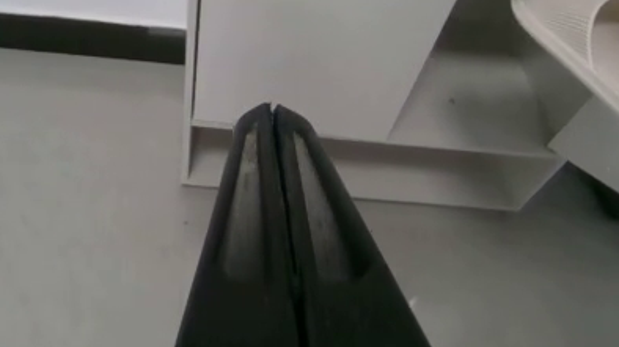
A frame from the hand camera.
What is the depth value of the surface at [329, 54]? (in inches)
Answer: 18.4 in
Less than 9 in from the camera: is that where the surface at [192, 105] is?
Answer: Nope
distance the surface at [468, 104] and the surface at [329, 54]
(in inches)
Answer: 9.1 in
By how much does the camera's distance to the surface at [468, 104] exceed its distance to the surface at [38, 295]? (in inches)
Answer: 5.3 in
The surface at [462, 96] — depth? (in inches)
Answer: 24.8 in
